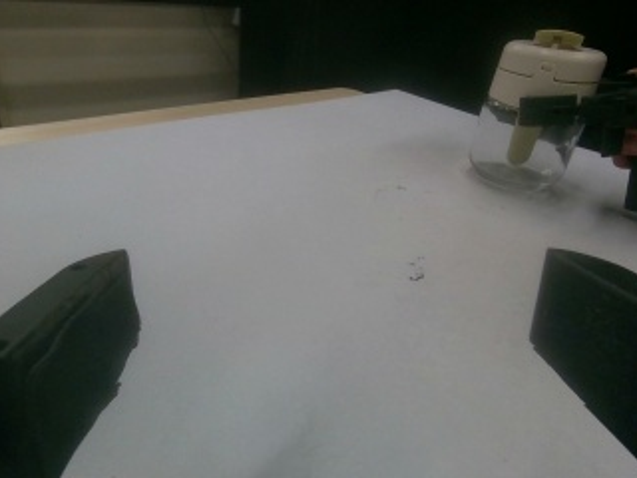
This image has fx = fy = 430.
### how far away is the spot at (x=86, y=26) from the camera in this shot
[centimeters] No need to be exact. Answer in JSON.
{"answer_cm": 132}

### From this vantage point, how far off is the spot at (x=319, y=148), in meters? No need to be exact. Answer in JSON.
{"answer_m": 0.43}

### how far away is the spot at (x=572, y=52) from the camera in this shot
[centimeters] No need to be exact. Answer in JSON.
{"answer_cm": 36}

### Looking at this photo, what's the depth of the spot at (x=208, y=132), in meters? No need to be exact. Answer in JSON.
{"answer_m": 0.43}

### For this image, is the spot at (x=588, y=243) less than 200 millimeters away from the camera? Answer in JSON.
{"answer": false}

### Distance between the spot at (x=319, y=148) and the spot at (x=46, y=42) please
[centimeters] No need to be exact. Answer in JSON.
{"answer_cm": 128}

